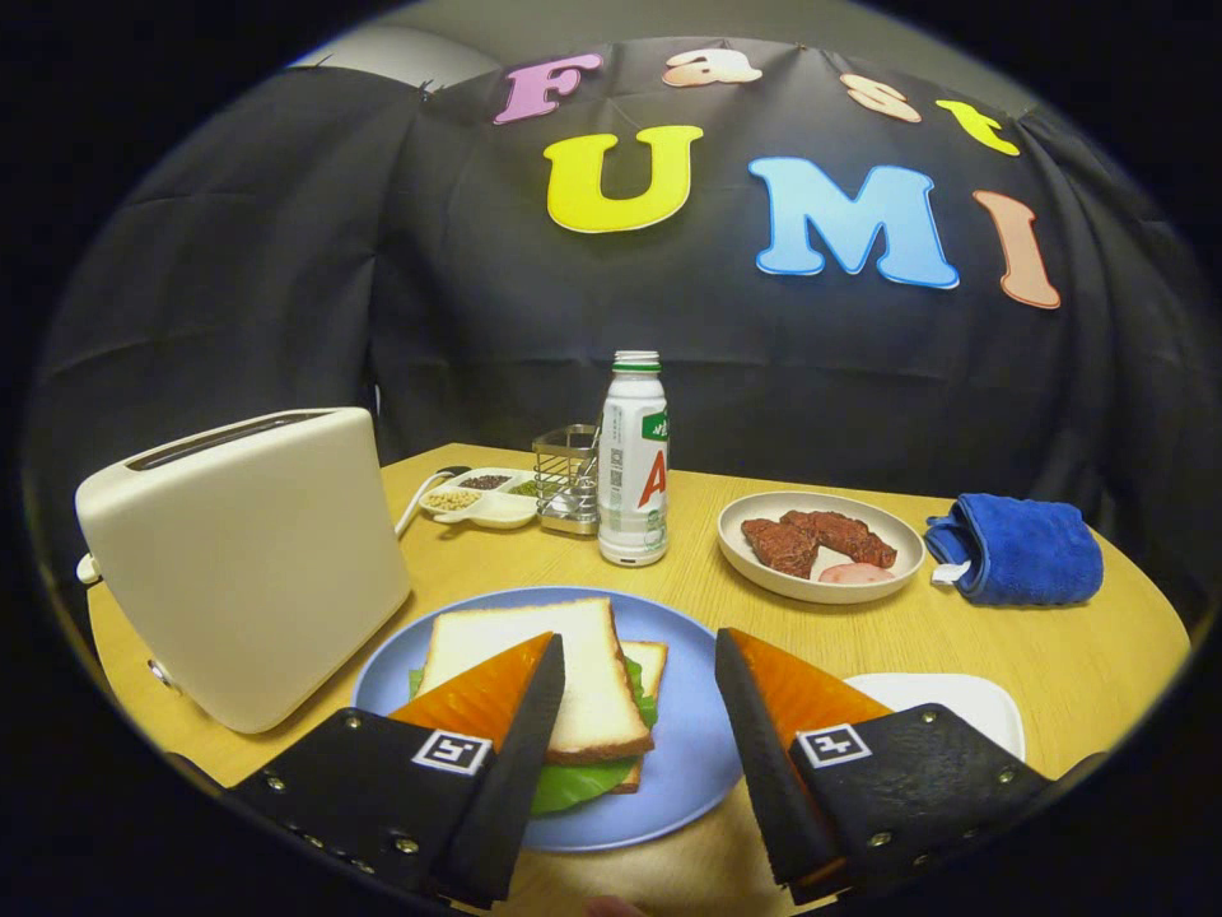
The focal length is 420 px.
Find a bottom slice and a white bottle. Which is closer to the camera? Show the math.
Bottom slice: at (648, 669), depth ≈ 21.6 cm
White bottle: at (633, 466), depth ≈ 34.1 cm
Comparison: 21.6 < 34.1
Closer to the camera: bottom slice
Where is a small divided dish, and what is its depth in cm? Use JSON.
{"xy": [483, 499], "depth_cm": 47.3}
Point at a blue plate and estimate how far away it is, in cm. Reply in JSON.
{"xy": [698, 739], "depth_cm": 17.4}
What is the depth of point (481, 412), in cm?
79.4
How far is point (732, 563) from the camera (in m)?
0.35
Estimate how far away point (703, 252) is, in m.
0.60
